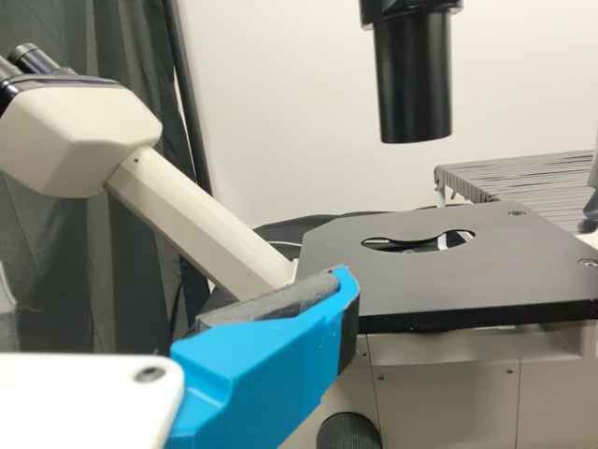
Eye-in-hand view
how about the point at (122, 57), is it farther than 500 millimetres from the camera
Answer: Yes.
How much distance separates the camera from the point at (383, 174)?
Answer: It's 1007 millimetres away.
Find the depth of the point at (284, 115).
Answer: It's about 1008 millimetres away.
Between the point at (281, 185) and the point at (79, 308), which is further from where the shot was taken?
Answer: The point at (281, 185) is further.
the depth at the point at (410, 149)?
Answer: The camera is 980 millimetres from the point at (410, 149).
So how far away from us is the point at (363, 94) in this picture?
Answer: The depth is 965 millimetres.
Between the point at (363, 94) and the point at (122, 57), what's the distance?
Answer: 557 millimetres or so.
